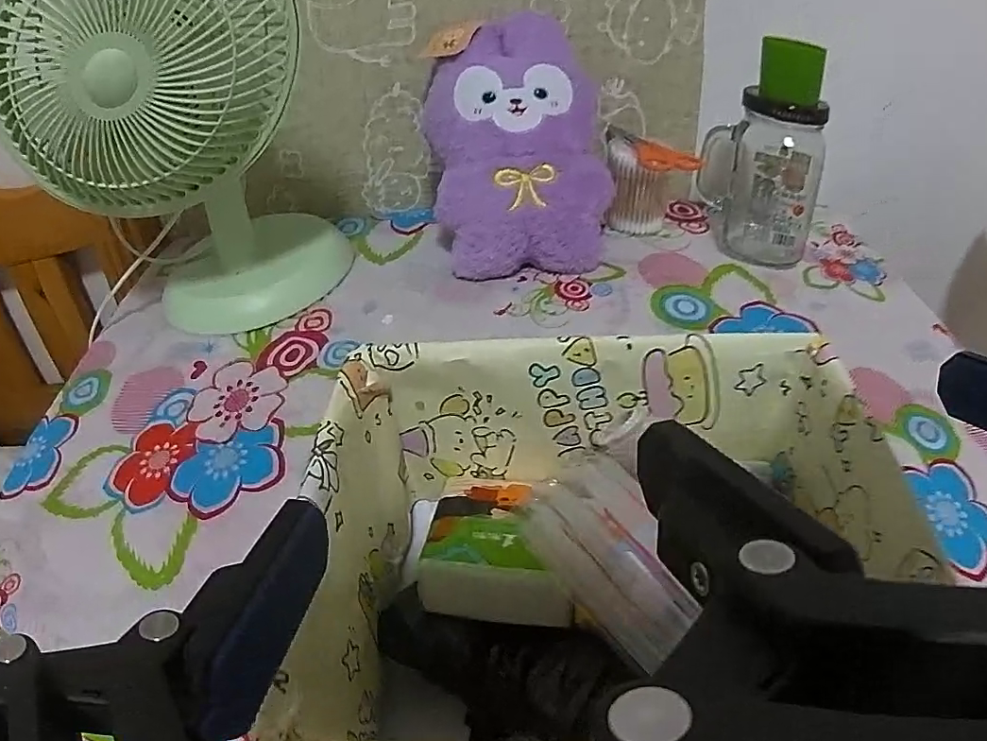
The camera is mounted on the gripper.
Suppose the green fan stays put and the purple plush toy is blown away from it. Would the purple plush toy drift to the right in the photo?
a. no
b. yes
b.
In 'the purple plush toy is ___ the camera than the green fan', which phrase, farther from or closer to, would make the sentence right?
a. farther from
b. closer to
a.
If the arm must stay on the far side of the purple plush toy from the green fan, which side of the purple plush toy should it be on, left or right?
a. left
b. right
b.
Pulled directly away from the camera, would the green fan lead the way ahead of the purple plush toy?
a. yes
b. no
b.
